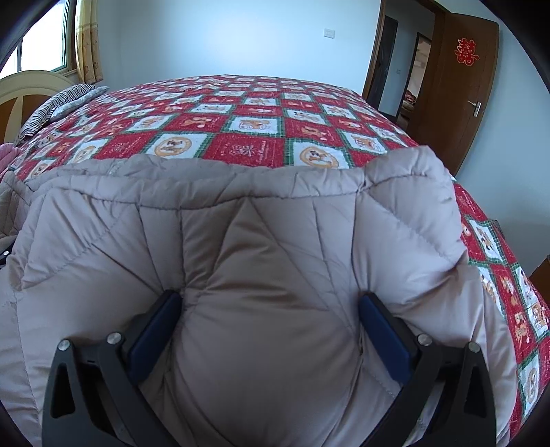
The surface at (290, 69) from the surface at (256, 96), distance?

150.3 centimeters.

camera-to-surface at (256, 96) minus camera-to-surface at (449, 251)?

40.0 centimeters.

Distance to the surface at (290, 69) exceeds distance to the surface at (383, 117) by how much?

94.7 centimeters.

How far away does the surface at (300, 243) sit from the point where this was shot?

11.2 centimeters.

Find the distance between the surface at (179, 135) and the camera.

26.5 centimeters.

At what distance from the camera does the surface at (377, 71) appear?

238.6 centimeters.

Next, the distance between the surface at (300, 243) and the surface at (449, 251).

8.6 centimeters.

